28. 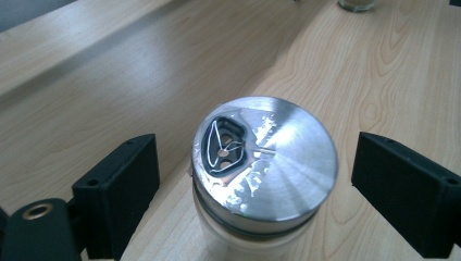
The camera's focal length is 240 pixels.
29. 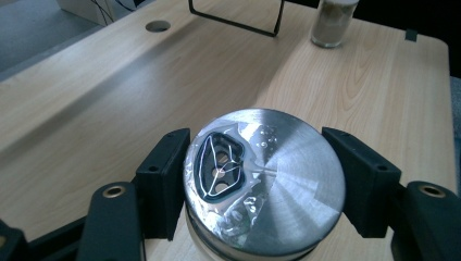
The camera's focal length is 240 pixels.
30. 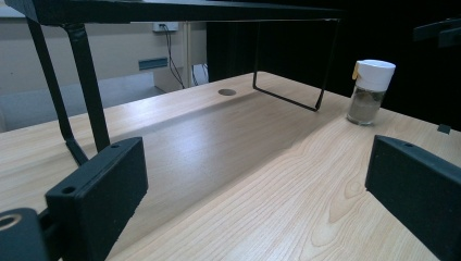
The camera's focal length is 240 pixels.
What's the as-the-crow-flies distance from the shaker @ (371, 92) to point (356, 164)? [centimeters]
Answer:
Close to 22.2 cm.
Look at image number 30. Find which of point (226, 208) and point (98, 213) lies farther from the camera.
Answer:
Point (226, 208), I'd say.
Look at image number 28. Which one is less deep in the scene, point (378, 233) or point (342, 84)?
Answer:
Point (378, 233) is closest.
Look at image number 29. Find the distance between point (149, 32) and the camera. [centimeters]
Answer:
That's 62.1 cm.
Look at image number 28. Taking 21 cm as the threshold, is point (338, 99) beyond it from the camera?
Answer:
Yep.
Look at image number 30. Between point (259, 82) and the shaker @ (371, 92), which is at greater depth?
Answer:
The more distant is point (259, 82).
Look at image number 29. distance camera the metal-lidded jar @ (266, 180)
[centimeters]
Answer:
The depth is 7.9 cm.
